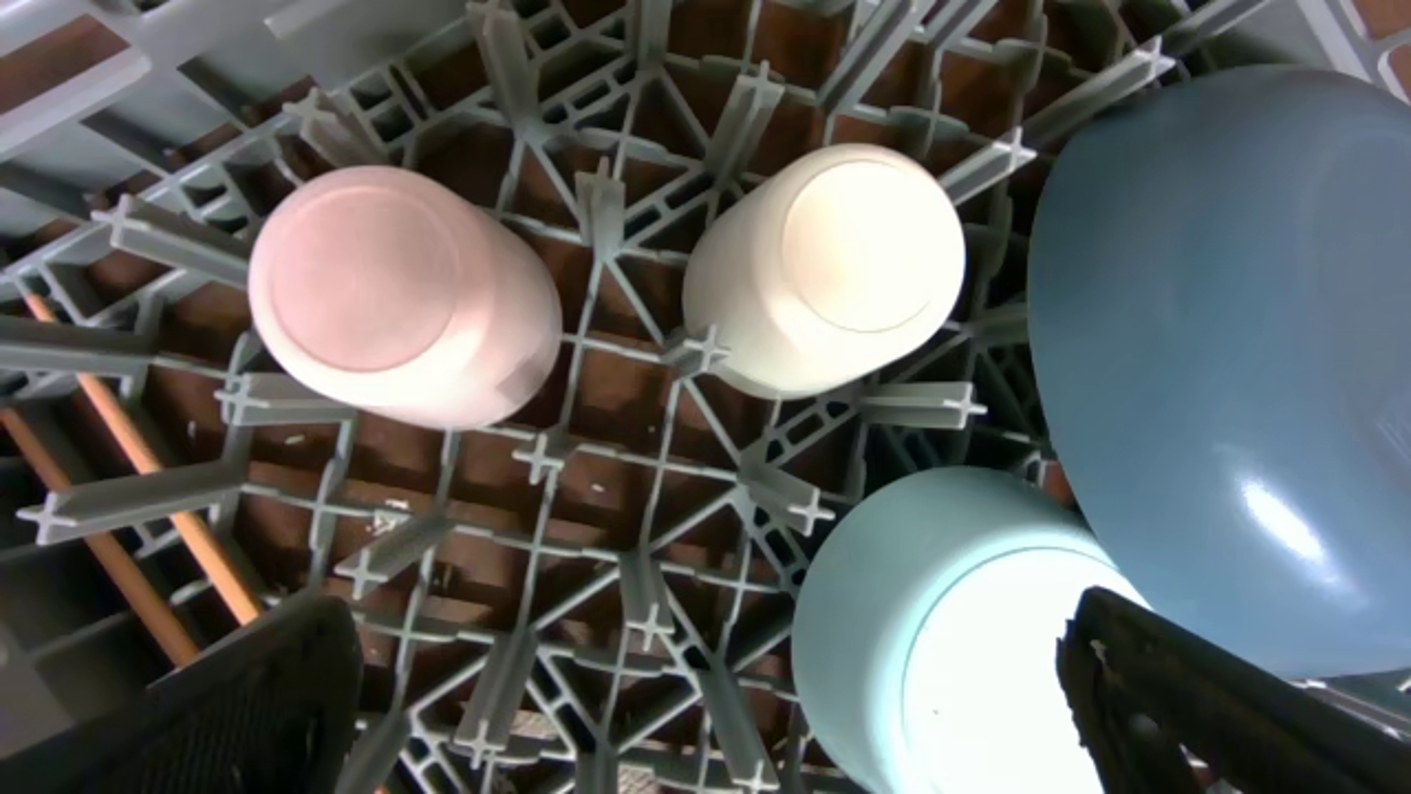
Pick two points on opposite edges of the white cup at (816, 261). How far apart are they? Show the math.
Actual size ≈ 5.4 cm
Edges: (768, 184), (882, 365)
Apparent size = √((882 - 768)² + (365 - 184)²) = 214 px
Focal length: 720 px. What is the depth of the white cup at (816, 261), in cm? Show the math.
Distance from the camera = focal length · actual size / apparent size = 720 · 5.4 / 214 = 18.2 cm
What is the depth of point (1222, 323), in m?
0.181
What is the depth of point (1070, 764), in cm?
19.6
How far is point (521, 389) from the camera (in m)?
0.234
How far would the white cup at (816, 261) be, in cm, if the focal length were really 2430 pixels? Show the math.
Distance from the camera = focal length · actual size / apparent size = 2430 · 5.4 / 214 = 61.3 cm
